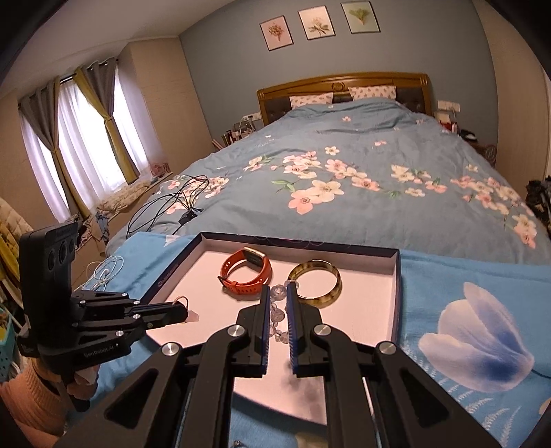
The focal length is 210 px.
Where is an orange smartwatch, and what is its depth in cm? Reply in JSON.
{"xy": [253, 255], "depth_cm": 27.6}
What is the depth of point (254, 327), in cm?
8.4
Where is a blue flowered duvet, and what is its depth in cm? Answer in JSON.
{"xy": [372, 171], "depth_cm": 65.1}
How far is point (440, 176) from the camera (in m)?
0.537
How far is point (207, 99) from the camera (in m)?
2.306
